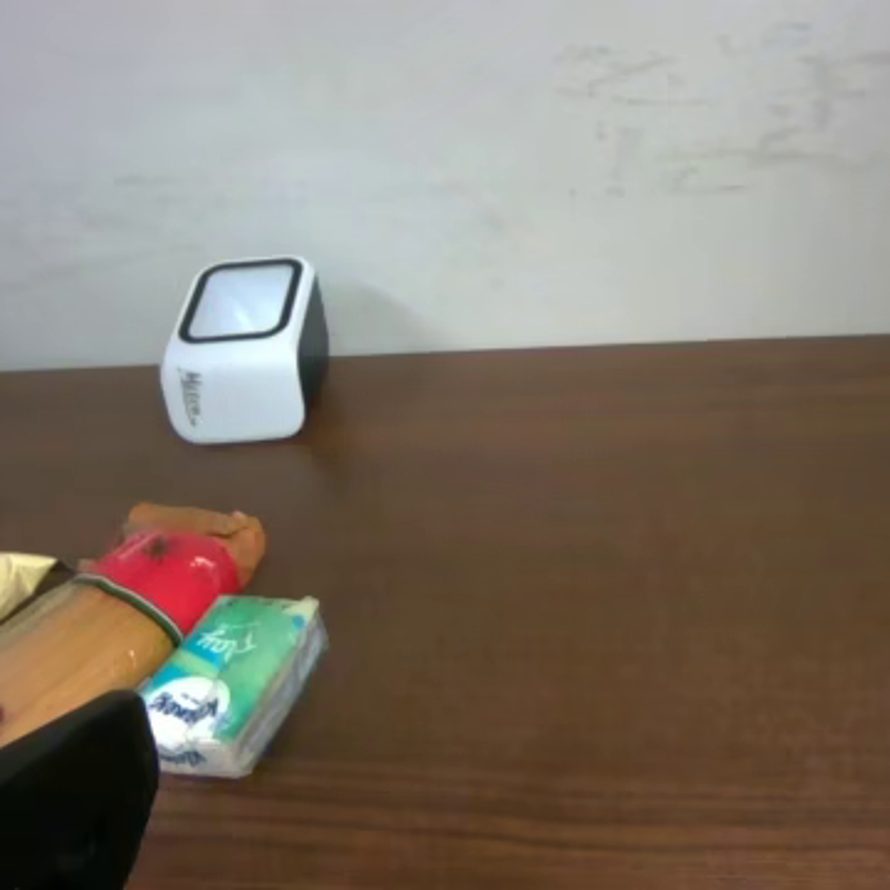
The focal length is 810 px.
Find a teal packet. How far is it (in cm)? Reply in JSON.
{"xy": [221, 693], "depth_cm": 29.9}
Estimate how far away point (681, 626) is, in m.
0.354
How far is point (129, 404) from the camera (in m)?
0.608
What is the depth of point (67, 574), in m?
0.413
